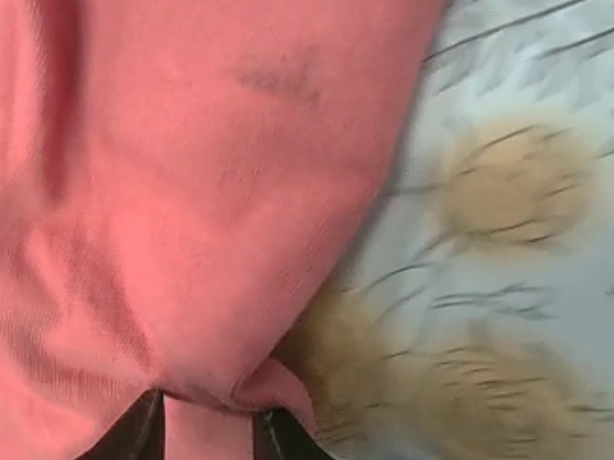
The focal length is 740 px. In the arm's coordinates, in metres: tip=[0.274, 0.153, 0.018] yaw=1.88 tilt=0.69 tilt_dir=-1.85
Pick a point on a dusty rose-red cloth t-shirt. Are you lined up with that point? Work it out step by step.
Dusty rose-red cloth t-shirt: pixel (19, 132)
Going straight down, the gripper lands at: (207, 405)
Offset right in the image ~ -0.046 m
Offset up in the image ~ 0.048 m
Image right, in the arm's axes = (cos(yaw), sin(yaw)) = (cos(1.88), sin(1.88)) = (-0.304, 0.953)
Image up, in the arm's axes = (-sin(yaw), cos(yaw)) = (-0.953, -0.304)
Move = offset right * image right + offset up * image up = -0.046 * (-0.304, 0.953) + 0.048 * (-0.953, -0.304) = (-0.032, -0.058) m
New position = tip + move = (0.274, 0.153) + (-0.032, -0.058) = (0.242, 0.095) m
Distance to move = sqrt((-0.032)**2 + (-0.058)**2) = 0.066 m
Lined up (within 0.02 m)? 0.066 >= 0.02, so no
